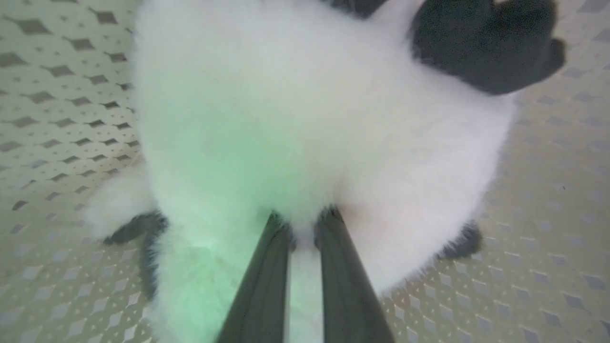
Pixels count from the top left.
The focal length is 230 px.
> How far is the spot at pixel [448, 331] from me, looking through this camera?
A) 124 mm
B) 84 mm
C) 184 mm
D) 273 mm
A)
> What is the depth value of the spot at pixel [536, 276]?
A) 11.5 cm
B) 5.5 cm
A)
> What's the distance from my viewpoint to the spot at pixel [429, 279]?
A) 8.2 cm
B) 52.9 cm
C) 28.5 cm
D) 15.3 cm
D)
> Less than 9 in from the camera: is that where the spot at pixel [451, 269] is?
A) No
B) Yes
B)
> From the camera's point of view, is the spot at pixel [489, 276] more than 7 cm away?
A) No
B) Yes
B)
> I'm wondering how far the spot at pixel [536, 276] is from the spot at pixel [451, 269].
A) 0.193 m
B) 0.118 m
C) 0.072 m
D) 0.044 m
D)
